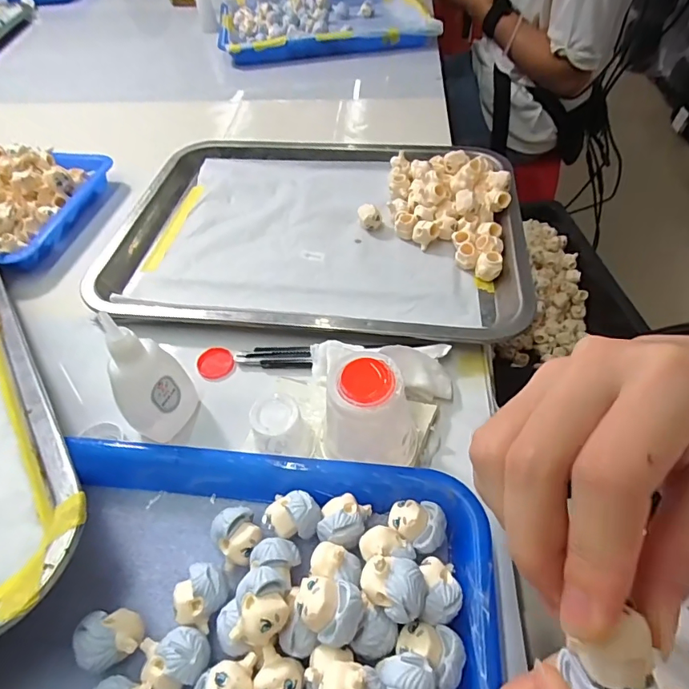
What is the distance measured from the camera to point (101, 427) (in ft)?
0.956

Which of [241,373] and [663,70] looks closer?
[241,373]

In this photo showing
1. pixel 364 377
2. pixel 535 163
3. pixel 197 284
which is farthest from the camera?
pixel 535 163

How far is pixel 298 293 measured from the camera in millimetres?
374

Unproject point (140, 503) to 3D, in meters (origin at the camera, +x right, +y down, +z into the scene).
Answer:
(-0.116, 0.090, 0.260)

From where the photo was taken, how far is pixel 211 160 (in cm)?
49.9

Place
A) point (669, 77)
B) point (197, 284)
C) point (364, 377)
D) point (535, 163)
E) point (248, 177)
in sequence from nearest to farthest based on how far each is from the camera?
point (364, 377)
point (197, 284)
point (248, 177)
point (535, 163)
point (669, 77)

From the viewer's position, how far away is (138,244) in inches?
16.24

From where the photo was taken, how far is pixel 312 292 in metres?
0.374

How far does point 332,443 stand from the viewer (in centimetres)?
26.0

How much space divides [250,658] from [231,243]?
1.050 feet

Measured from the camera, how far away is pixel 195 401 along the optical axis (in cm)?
30.3

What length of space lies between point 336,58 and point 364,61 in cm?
4.3

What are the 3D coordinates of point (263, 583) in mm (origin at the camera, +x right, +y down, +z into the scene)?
(-34, 102, 195)

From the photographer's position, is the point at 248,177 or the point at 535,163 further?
the point at 535,163

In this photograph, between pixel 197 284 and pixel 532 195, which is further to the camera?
pixel 532 195

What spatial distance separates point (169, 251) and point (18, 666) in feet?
1.024

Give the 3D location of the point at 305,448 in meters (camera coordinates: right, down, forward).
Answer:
(-0.023, 0.062, 0.275)

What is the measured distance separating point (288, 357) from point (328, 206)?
19.1cm

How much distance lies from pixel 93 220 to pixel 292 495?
1.240 feet

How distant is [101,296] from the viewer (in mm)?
362

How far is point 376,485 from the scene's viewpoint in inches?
9.63

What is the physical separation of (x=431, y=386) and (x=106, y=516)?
8.09 inches
